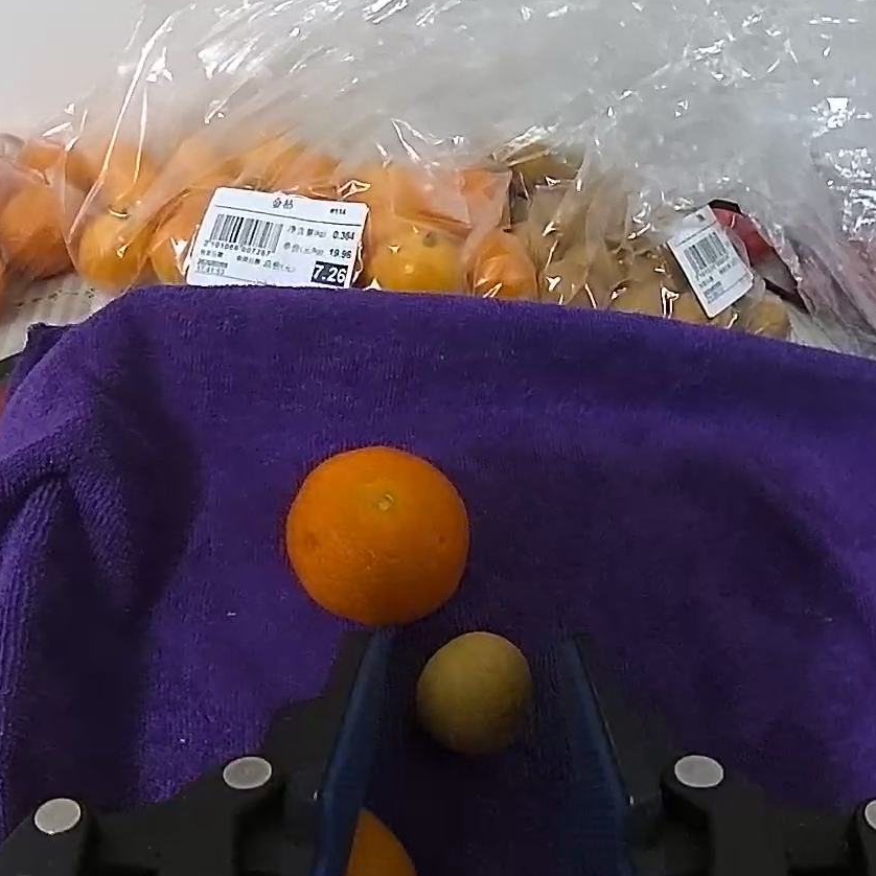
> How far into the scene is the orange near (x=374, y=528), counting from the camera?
129 mm
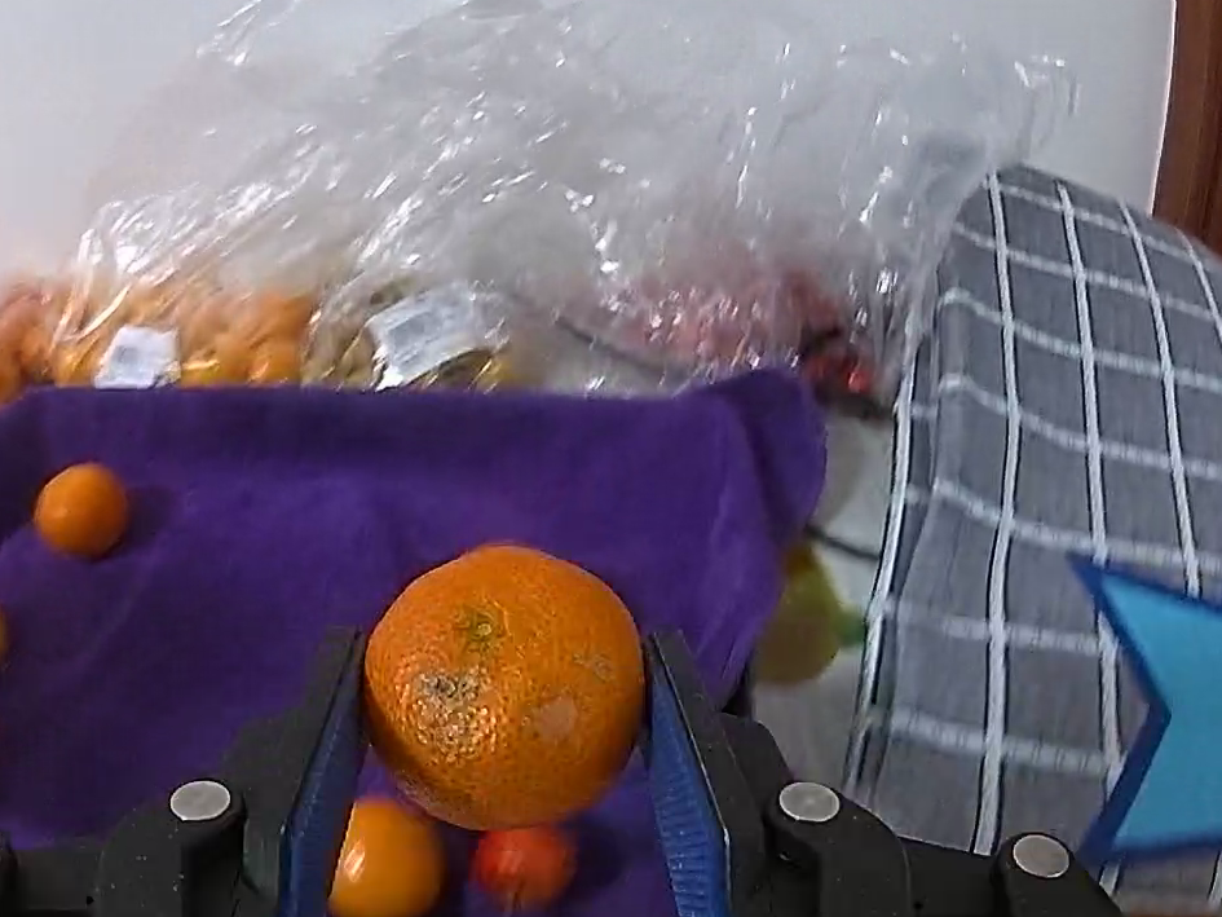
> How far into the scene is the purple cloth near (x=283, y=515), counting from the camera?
308 mm
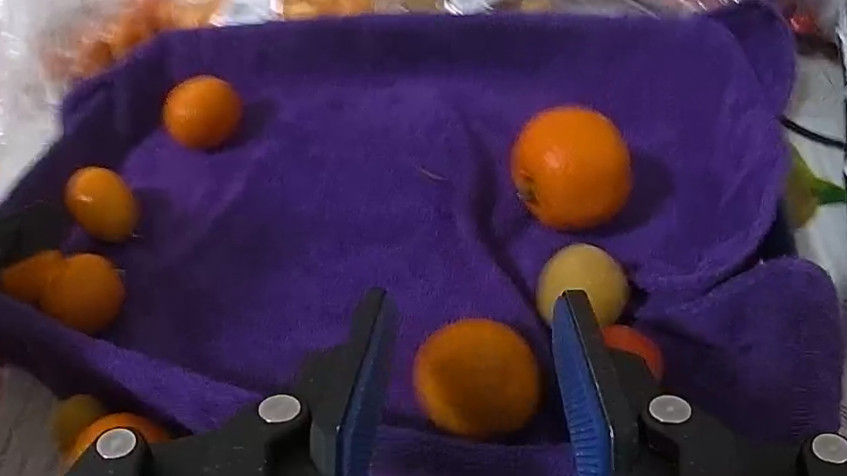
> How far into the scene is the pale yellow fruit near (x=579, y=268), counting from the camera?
155 mm
